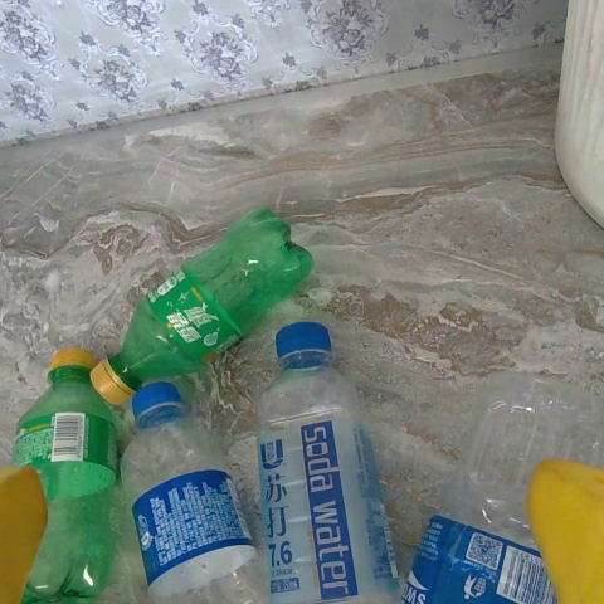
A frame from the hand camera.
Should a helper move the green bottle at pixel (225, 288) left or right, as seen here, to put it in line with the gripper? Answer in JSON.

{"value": "right"}

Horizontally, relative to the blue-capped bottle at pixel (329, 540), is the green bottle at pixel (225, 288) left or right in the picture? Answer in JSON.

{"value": "left"}

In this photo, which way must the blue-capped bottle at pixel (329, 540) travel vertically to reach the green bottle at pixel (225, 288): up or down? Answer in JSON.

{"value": "up"}

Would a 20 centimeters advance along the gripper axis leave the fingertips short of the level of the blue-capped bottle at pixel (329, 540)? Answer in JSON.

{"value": false}

